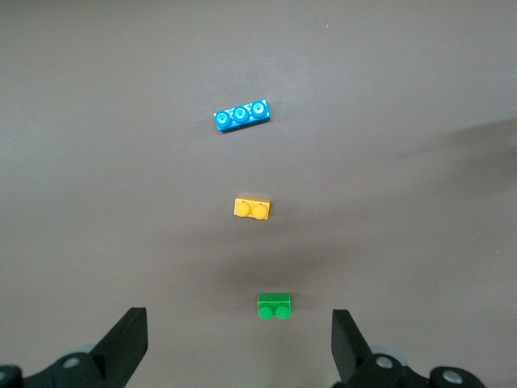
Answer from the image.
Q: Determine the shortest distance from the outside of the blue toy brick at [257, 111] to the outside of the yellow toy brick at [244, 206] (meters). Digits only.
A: 0.119
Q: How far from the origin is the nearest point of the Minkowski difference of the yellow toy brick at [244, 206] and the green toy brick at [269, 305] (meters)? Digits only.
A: 0.163
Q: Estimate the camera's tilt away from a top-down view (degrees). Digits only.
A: 9
